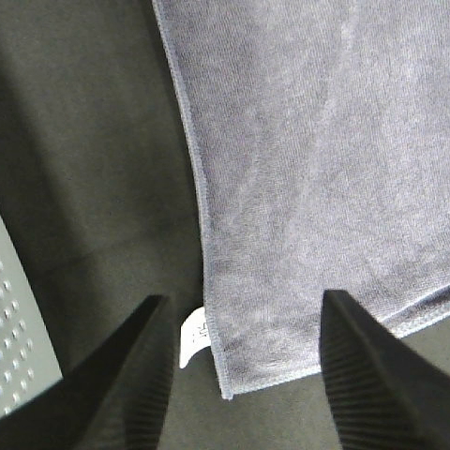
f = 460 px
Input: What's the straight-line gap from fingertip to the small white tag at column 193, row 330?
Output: roughly 0.152 metres
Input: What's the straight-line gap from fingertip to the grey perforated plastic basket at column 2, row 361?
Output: roughly 0.136 metres
